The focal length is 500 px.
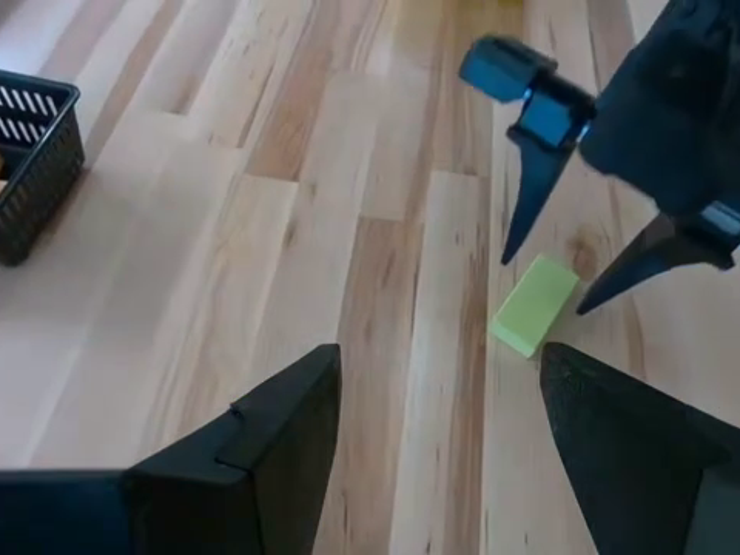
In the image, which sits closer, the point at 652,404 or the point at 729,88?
the point at 652,404

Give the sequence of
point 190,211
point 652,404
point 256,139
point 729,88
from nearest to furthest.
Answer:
1. point 652,404
2. point 729,88
3. point 190,211
4. point 256,139

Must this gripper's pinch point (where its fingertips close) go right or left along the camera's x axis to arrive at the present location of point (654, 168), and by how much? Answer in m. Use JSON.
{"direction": "right", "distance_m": 0.089}

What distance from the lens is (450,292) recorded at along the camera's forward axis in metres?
0.308

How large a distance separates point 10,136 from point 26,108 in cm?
2.8

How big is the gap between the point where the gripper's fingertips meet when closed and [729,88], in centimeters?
14.5

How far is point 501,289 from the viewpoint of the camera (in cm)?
31.2

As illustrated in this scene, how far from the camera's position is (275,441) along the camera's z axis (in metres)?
0.066

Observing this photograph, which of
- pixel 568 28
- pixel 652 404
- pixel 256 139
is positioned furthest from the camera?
pixel 568 28

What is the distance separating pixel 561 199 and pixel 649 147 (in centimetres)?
17.5

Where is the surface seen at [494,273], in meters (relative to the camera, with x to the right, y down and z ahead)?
(0.080, -0.002, 0.316)

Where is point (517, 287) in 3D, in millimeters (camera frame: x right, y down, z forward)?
(92, 6, 305)

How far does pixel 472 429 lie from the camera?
0.877 feet

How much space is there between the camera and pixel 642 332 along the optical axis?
0.301 metres

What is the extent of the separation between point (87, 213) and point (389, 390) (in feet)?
0.713

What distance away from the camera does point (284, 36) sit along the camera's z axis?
41.8 centimetres

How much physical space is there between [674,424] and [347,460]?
212mm

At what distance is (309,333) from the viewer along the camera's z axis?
29.0cm

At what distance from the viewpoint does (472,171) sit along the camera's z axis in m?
0.358

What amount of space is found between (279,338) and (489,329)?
0.405 ft

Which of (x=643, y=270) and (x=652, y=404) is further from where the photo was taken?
(x=643, y=270)

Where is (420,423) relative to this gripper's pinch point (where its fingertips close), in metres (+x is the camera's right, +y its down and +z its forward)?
(0.010, 0.059, 0.160)

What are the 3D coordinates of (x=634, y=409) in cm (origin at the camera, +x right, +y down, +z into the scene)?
(3.9, 2.0, 7.1)

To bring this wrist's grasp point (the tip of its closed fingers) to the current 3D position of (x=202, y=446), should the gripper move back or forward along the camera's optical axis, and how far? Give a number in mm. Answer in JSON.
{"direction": "back", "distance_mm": 44}

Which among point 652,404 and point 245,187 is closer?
point 652,404

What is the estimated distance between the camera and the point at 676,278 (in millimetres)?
322

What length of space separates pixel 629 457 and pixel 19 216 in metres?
0.319
